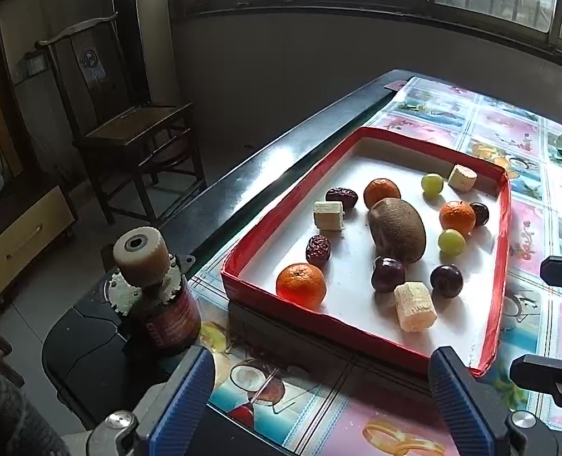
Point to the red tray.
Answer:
[496, 272]

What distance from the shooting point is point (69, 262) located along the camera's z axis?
4.436 ft

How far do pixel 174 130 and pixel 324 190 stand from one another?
1.296 meters

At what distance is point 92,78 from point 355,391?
1615 mm

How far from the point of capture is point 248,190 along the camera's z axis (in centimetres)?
36.5

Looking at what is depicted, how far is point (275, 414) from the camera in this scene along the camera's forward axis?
18.9 cm

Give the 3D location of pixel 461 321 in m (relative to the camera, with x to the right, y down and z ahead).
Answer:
(0.135, 0.070, 0.226)

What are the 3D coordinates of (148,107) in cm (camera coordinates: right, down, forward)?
(-62.4, -56.8, 145.3)

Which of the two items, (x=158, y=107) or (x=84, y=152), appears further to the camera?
(x=158, y=107)

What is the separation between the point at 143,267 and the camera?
7.24 inches

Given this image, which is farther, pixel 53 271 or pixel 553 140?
pixel 53 271

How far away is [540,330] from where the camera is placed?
8.31 inches

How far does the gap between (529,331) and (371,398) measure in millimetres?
145

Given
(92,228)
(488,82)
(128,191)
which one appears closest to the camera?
(488,82)

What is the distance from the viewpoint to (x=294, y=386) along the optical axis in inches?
8.02

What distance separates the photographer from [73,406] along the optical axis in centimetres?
19.3

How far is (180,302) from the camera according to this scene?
0.694 feet

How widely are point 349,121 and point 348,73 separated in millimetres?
1061
